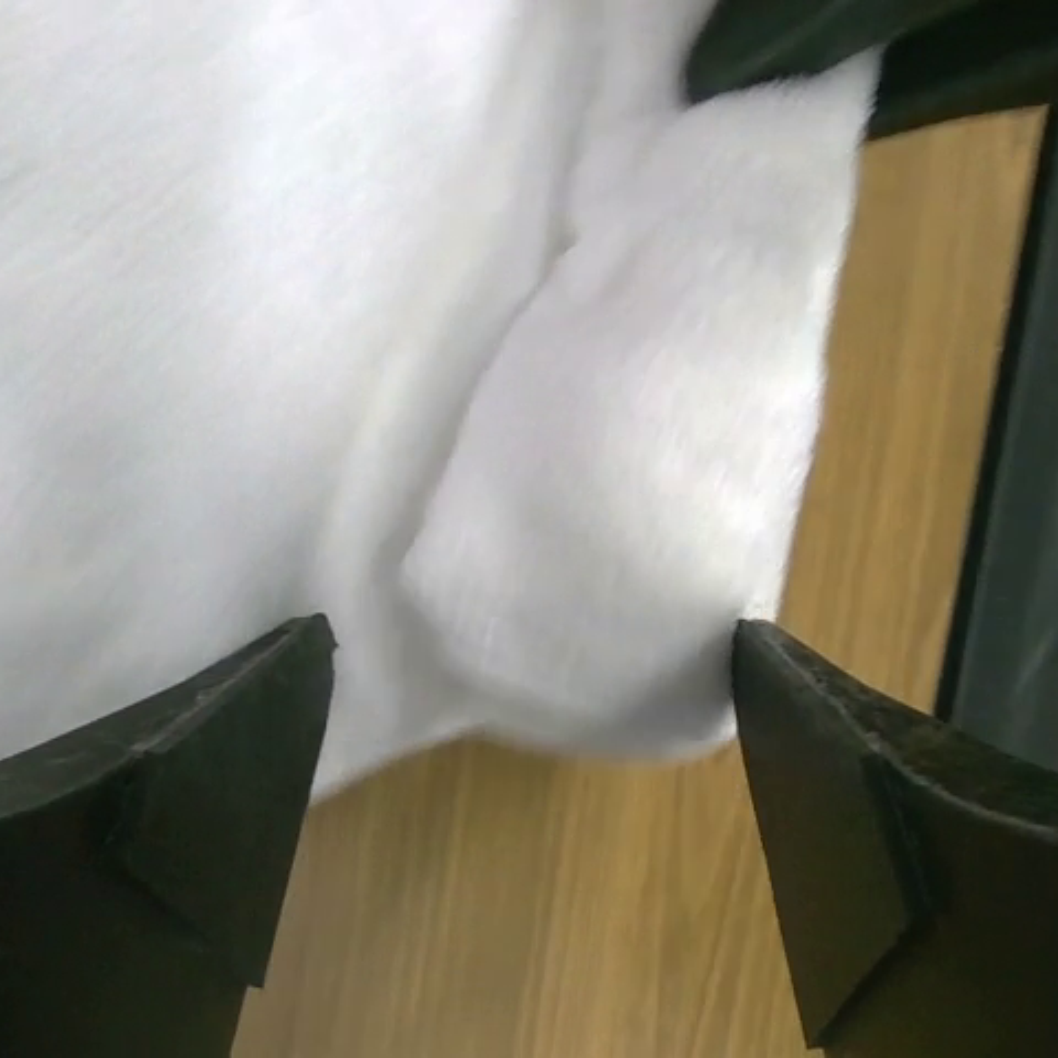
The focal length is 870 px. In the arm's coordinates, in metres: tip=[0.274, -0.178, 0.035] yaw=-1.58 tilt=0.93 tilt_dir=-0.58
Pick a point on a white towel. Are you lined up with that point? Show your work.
White towel: pixel (375, 314)
Going straight down, the gripper lands at: (527, 635)
Gap right in the picture ≈ -0.015 m
Gap up in the picture ≈ 0.056 m
Picture right, in the arm's axes = (cos(yaw), sin(yaw)) = (cos(-1.58), sin(-1.58)) = (-0.009, -1.000)
Picture up, in the arm's axes = (-sin(yaw), cos(yaw)) = (1.000, -0.009)
Move = gap right × picture right + gap up × picture up = -0.015 × (-0.009, -1.000) + 0.056 × (1.000, -0.009) = (0.056, 0.014) m
New position = tip + move = (0.274, -0.178) + (0.056, 0.014) = (0.330, -0.164) m
Distance to move = √(0.056² + 0.014²) = 0.058 m
Lined up (within 0.02 m)? 0.058 ≥ 0.02, so no
